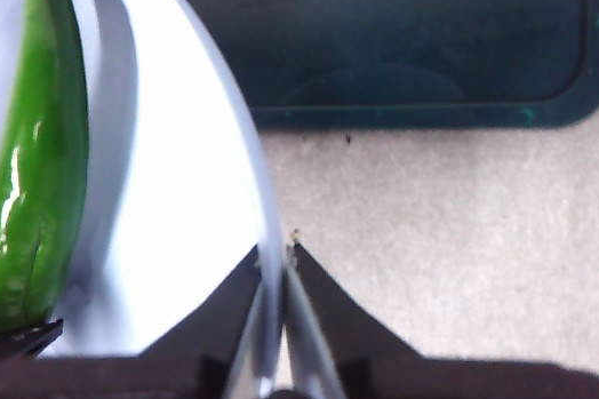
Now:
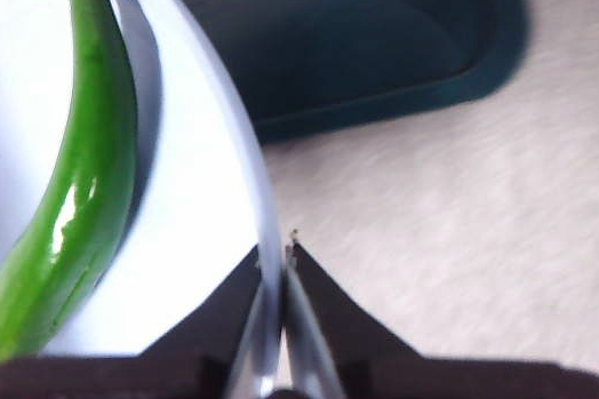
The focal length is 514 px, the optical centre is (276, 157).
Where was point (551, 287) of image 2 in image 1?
[585, 316]
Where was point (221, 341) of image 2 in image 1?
on the gripper
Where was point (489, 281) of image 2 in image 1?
[525, 300]
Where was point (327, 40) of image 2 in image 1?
[418, 42]
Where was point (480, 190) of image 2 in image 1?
[537, 212]
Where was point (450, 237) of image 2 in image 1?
[497, 251]
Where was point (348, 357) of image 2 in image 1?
on the gripper
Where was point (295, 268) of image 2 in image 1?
on the gripper
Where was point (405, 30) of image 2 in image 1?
[499, 48]
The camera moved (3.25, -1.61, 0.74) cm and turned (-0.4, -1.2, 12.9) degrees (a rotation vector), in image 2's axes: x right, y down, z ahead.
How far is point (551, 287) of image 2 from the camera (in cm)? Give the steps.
Match in image 1: (585, 316)
Lens distortion: small
Corrected for the turn = (585, 316) rotated by (0.4, 1.2, -12.9) degrees = (627, 239)
Disparity in x = 627 - 551 = 76 px
Pixels from centre = 627 - 276 = 351 px
Depth = (focal length · move right - pixels from centre · move ahead) / disparity = (514 · 3.25 - 351 · 0.74) / 76 = (1670.5 - 259.74) / 76 = 1410.76 / 76 = 18.6 cm
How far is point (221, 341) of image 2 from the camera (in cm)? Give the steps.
Match in image 1: it moves with the camera, so can't triangulate
Depth ≈ 8.4 cm
